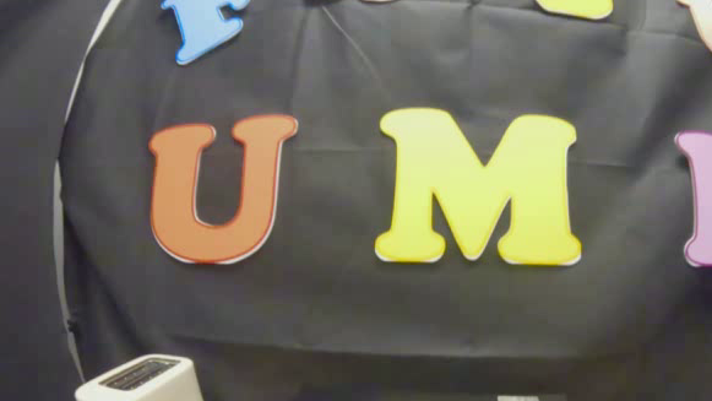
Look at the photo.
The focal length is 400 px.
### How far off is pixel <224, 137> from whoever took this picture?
~27.2 inches

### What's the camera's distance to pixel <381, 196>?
~24.6 inches

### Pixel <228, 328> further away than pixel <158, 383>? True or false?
True

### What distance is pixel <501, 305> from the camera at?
~21.6 inches

